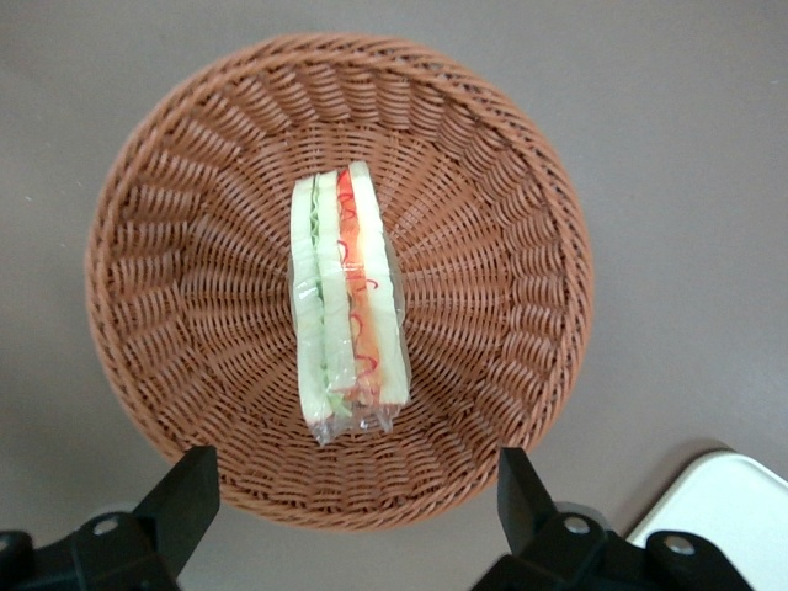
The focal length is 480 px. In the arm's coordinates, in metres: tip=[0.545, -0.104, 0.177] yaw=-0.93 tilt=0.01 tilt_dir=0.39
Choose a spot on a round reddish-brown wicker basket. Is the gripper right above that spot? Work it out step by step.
Round reddish-brown wicker basket: pixel (161, 185)
Going straight down, the gripper lands at: (368, 405)
Gap right in the picture: about -0.122 m
Gap up in the picture: about 0.102 m
Picture right, in the arm's axes = (cos(yaw), sin(yaw)) = (cos(-0.93), sin(-0.93)) = (0.598, -0.802)
Picture up, in the arm's axes = (-sin(yaw), cos(yaw)) = (0.802, 0.598)
Move = gap right * picture right + gap up * picture up = -0.122 * (0.598, -0.802) + 0.102 * (0.802, 0.598) = (0.009, 0.159) m
Target = tip + move = (0.545, -0.104) + (0.009, 0.159) = (0.554, 0.055) m
Distance to move = sqrt(0.009^2 + 0.159^2) = 0.159 m
Lined up (within 0.02 m)? 0.159 >= 0.02, so no
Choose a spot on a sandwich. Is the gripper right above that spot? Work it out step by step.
Sandwich: pixel (346, 309)
Going straight down, the gripper lands at: (368, 405)
Gap right in the picture: about -0.010 m
Gap up in the picture: about 0.039 m
Picture right, in the arm's axes = (cos(yaw), sin(yaw)) = (cos(-0.93), sin(-0.93)) = (0.598, -0.802)
Picture up, in the arm's axes = (-sin(yaw), cos(yaw)) = (0.802, 0.598)
Move = gap right * picture right + gap up * picture up = -0.010 * (0.598, -0.802) + 0.039 * (0.802, 0.598) = (0.025, 0.031) m
Target = tip + move = (0.545, -0.104) + (0.025, 0.031) = (0.570, -0.073) m
Distance to move = sqrt(0.025^2 + 0.031^2) = 0.040 m
Lined up (within 0.02 m)? 0.040 >= 0.02, so no
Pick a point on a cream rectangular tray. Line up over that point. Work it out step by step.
Cream rectangular tray: pixel (727, 494)
Going straight down, the gripper lands at: (368, 405)
Gap right in the picture: about 0.259 m
Gap up in the picture: about -0.125 m
Picture right, in the arm's axes = (cos(yaw), sin(yaw)) = (cos(-0.93), sin(-0.93)) = (0.598, -0.802)
Picture up, in the arm's axes = (-sin(yaw), cos(yaw)) = (0.802, 0.598)
Move = gap right * picture right + gap up * picture up = 0.259 * (0.598, -0.802) + (-0.125) * (0.802, 0.598) = (0.055, -0.282) m
Target = tip + move = (0.545, -0.104) + (0.055, -0.282) = (0.600, -0.386) m
Distance to move = sqrt(0.055^2 + (-0.282)^2) = 0.287 m
Lined up before the move (within 0.02 m)? 0.287 >= 0.02, so no
